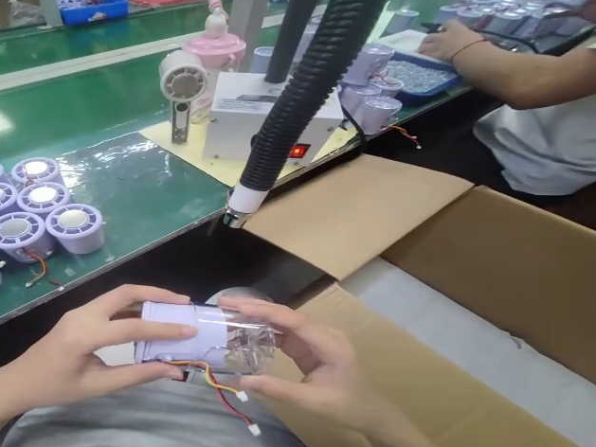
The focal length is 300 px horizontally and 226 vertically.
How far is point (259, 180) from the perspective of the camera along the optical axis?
0.833ft

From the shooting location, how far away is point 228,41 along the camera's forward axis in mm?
455

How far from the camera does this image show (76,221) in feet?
0.80

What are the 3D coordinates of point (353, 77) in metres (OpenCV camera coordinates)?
(0.078, -0.311, 0.585)

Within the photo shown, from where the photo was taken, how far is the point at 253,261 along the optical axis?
1237 mm

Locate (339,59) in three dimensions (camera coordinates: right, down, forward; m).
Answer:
(0.019, -0.121, 0.199)

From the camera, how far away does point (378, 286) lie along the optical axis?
782 millimetres

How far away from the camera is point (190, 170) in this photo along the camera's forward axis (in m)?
0.42

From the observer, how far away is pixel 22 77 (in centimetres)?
48.9

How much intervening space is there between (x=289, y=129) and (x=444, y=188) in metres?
0.43

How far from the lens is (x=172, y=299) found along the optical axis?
0.645 ft

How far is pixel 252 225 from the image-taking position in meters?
0.44

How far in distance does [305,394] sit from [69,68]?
0.87 meters

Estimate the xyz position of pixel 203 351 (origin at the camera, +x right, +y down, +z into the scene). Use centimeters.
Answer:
(-5.3, 10.7, 18.1)

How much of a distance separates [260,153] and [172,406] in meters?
0.41
